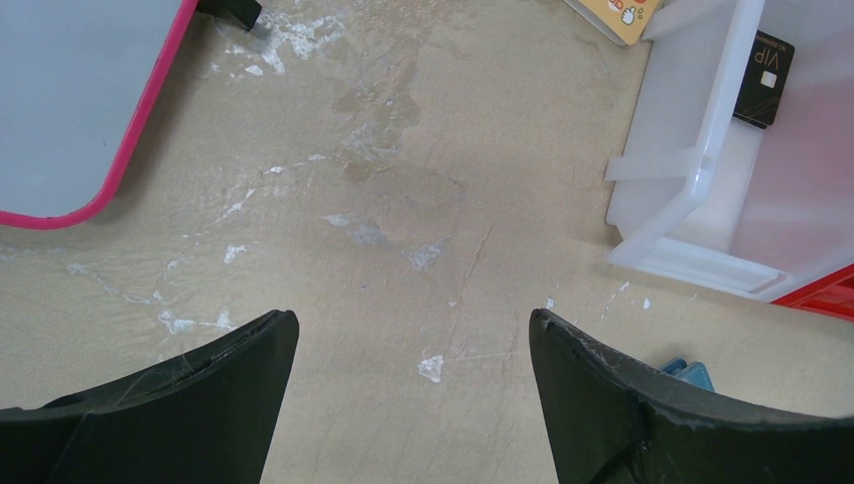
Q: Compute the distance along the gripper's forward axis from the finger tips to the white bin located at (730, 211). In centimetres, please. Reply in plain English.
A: Moving straight along its axis, the tool tip reaches the level of the white bin located at (730, 211) after 13.7 centimetres.
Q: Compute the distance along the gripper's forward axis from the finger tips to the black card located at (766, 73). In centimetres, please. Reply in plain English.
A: Moving straight along its axis, the tool tip reaches the level of the black card located at (766, 73) after 19.0 centimetres.
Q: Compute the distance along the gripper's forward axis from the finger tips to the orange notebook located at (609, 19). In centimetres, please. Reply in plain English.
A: Moving straight along its axis, the tool tip reaches the level of the orange notebook located at (609, 19) after 18.6 centimetres.
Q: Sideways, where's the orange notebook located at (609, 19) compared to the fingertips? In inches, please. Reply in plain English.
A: Compared with the fingertips, the orange notebook located at (609, 19) sits off to the side by 4.4 inches to the right.
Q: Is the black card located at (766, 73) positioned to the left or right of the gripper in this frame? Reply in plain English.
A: To reach the black card located at (766, 73), the hand has to go right.
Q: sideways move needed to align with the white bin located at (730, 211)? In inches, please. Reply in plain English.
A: Compared with the fingertips, the white bin located at (730, 211) sits off to the side by 8.4 inches to the right.
